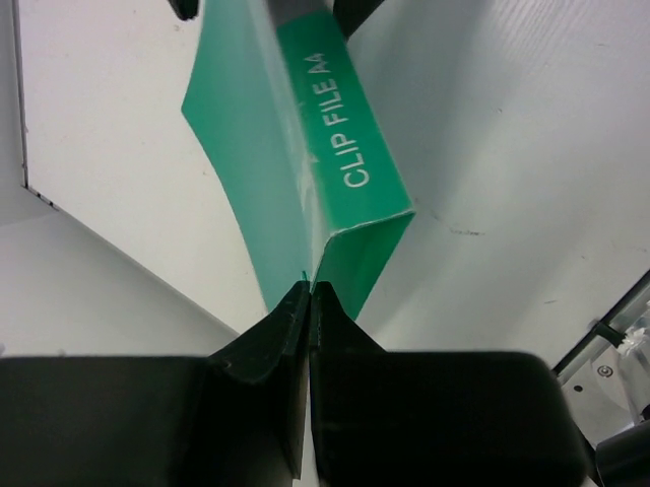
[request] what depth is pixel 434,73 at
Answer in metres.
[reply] 0.297 m or so.
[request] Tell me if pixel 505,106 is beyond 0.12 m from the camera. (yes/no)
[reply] Yes.
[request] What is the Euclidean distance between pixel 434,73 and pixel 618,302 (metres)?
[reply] roughly 0.222 m
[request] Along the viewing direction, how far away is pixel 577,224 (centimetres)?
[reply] Looks like 29.1 cm.
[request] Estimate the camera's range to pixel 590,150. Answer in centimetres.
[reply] I'd estimate 27.1 cm.
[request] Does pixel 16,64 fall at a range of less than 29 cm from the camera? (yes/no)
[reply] No.
